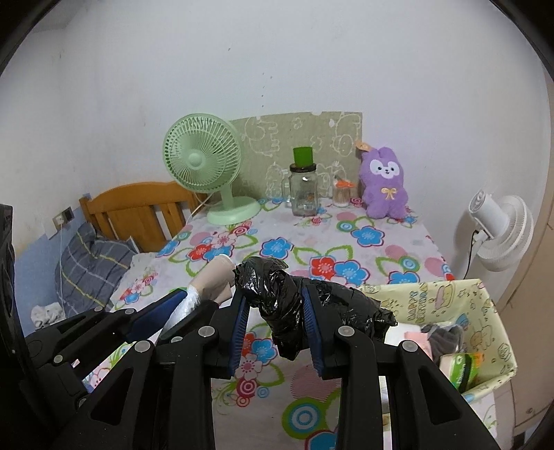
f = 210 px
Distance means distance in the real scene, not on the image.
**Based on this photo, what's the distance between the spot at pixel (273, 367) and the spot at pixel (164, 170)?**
798mm

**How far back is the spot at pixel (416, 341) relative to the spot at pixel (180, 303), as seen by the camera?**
55mm

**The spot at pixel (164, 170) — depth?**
744mm

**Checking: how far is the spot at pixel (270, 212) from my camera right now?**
638mm

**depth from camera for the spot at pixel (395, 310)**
227mm

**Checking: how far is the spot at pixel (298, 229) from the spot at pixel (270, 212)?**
137mm

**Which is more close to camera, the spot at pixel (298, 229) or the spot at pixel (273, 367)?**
the spot at pixel (273, 367)

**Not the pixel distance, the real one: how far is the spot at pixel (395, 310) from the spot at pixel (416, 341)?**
52mm

